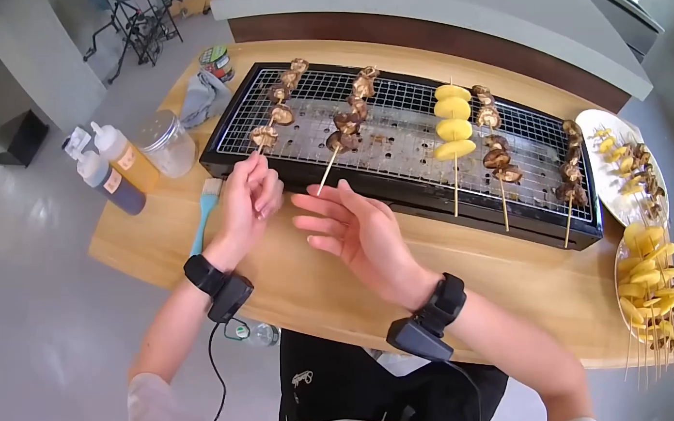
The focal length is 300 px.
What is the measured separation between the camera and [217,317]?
1.141 ft

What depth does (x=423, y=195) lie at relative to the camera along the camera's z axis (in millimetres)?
359

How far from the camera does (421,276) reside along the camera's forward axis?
0.921 ft

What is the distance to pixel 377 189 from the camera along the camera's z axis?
38.2 cm

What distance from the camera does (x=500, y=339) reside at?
265 millimetres

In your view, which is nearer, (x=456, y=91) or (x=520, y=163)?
(x=456, y=91)

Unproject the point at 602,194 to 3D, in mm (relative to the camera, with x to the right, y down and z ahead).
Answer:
(465, -42, 371)

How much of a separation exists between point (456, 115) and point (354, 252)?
0.777 ft

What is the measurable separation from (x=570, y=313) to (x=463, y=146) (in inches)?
11.28

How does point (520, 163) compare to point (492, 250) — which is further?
point (520, 163)

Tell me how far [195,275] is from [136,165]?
254 millimetres

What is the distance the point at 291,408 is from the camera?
479 millimetres

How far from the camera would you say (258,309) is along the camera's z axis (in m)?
0.372

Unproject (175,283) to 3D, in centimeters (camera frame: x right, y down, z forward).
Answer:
(-24.3, 10.3, 38.9)

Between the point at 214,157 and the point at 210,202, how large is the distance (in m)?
0.075

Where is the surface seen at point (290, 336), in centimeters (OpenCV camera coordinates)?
(-9.4, 24.6, 54.5)

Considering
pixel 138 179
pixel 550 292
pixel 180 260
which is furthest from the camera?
pixel 138 179

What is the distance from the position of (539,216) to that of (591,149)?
0.985ft

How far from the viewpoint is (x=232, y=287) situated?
35.3 centimetres

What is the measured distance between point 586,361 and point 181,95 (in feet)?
2.930

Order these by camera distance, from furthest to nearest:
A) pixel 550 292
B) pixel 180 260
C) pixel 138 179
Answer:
pixel 138 179, pixel 180 260, pixel 550 292

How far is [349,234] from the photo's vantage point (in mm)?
339
